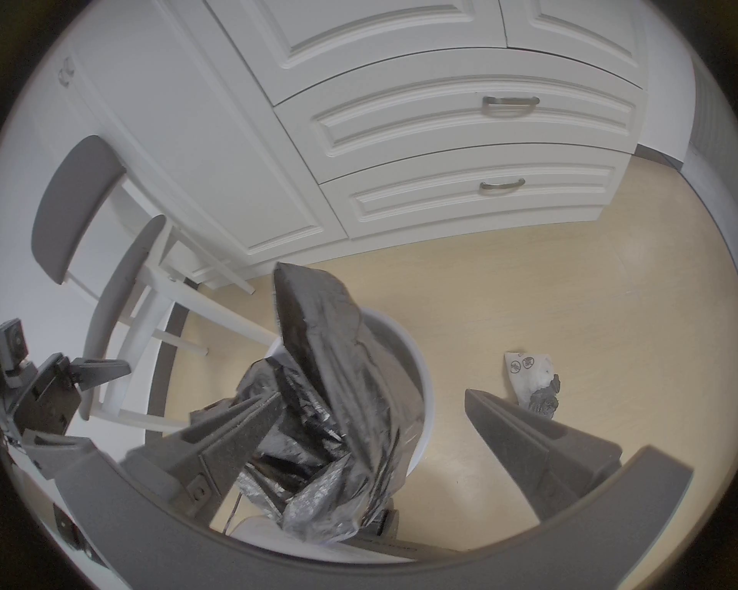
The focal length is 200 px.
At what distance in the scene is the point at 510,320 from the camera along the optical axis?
1.272ft

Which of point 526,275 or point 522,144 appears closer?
point 522,144

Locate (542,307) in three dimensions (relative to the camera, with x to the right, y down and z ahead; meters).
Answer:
(0.401, 0.029, 0.369)

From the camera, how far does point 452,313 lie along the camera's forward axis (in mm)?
442

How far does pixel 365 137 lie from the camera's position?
30.3 centimetres

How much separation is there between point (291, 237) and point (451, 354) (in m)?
0.515

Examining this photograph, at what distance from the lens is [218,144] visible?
0.913 feet

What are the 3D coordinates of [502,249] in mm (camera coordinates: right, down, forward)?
(360, -123, 467)

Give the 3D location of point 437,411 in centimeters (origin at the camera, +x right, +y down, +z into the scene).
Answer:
(14.0, 23.5, 35.7)

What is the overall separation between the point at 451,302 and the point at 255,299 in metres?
0.665

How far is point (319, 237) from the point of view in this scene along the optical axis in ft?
1.770

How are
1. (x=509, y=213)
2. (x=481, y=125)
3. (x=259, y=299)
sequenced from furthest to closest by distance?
(x=259, y=299) > (x=509, y=213) > (x=481, y=125)

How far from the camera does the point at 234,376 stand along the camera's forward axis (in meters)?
0.558

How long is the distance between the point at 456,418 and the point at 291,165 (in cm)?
60.7

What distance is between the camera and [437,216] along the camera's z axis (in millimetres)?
463

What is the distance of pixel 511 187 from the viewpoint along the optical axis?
0.348 metres

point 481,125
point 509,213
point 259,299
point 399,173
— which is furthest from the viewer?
point 259,299

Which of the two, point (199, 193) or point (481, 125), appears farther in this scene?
point (199, 193)

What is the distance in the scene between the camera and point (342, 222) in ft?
1.606

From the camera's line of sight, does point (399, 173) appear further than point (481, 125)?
Yes

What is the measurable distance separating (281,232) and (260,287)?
293 mm

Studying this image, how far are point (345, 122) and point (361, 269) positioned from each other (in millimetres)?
381

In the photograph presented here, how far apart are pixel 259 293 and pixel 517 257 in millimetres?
846
